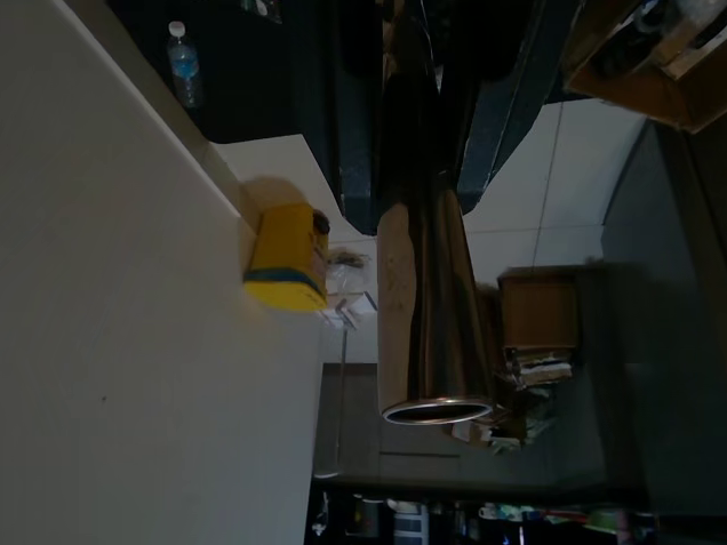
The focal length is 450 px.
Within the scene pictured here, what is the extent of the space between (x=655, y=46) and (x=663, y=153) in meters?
0.260

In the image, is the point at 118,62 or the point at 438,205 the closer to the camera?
the point at 438,205

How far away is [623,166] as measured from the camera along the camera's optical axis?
1163 mm

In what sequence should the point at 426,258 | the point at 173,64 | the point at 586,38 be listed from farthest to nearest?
the point at 173,64 → the point at 586,38 → the point at 426,258

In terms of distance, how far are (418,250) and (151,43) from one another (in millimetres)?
1068

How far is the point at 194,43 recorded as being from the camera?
92.2 centimetres

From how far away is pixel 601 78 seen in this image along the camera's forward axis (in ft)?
2.688

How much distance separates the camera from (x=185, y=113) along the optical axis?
108.3 cm

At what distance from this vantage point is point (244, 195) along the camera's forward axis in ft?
4.384

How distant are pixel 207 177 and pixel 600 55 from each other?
2.972ft

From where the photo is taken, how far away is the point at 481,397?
0.067 metres

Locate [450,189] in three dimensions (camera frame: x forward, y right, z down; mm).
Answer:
(78, 15, -14)

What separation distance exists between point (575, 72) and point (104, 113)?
0.854 meters

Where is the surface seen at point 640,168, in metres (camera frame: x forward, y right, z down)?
(1.061, 0.648, -0.243)

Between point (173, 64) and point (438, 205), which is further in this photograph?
point (173, 64)

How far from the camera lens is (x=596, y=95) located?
80.0 cm

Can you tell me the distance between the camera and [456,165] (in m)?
0.080
